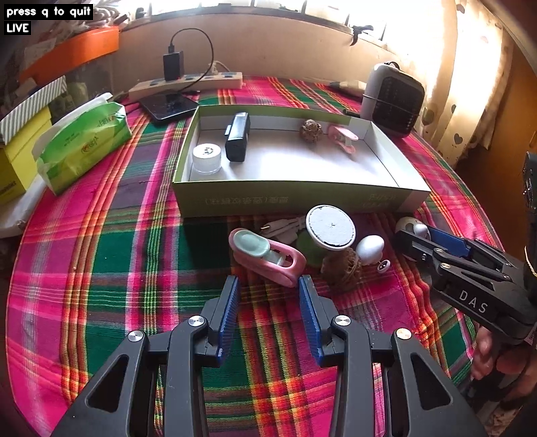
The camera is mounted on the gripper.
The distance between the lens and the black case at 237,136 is 18.0 cm.
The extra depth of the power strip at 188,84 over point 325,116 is 8.7 cm.
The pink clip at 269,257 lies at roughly 12.3 cm from the camera.
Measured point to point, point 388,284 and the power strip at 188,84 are 46.4 cm apart.
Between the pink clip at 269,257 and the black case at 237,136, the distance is 12.2 cm.
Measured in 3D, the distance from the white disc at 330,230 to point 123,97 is 54.6 cm.
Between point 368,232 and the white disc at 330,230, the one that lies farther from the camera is point 368,232.
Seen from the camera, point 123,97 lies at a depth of 33.3 cm.
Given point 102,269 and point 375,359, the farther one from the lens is point 102,269.
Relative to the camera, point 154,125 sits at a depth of 24.0 cm.
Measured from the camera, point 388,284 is 14.0 cm away.
